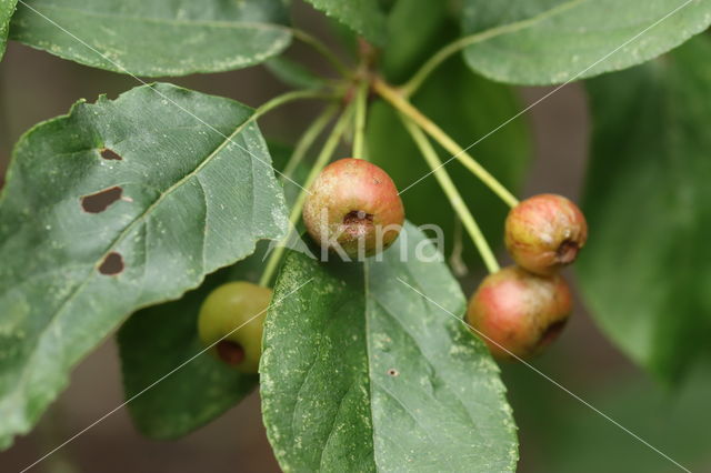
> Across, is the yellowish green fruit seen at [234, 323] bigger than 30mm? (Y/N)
N
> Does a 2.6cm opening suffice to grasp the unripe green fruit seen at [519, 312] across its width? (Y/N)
Y
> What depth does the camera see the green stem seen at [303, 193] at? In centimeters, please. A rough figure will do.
16cm
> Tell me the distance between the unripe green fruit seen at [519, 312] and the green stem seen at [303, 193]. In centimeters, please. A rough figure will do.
3cm
